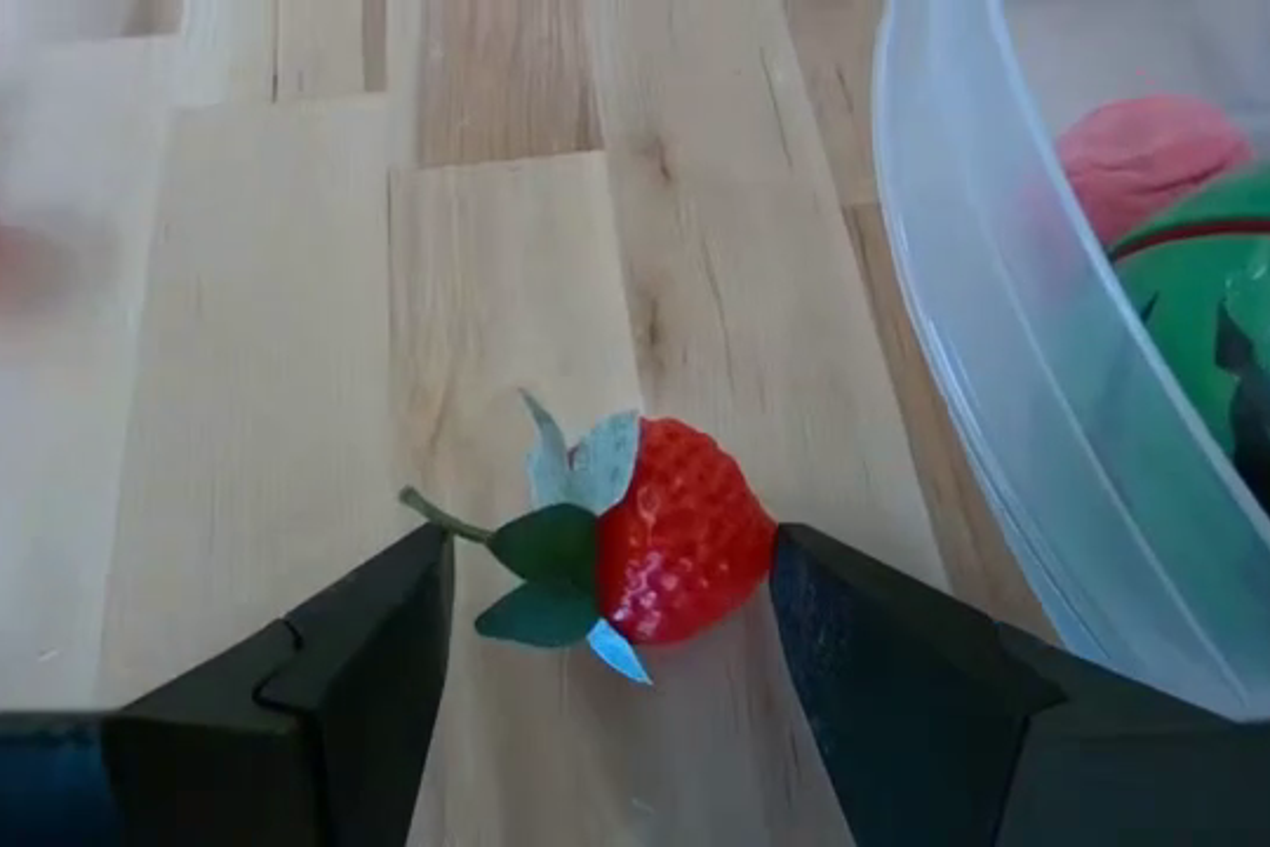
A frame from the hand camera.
* **the green leaf seen at (544, 615) tip-to-tip length:** 1.6 cm
* **distance from the green leaf seen at (544, 615) to the small red strawberry seen at (638, 551):** 1.8 cm
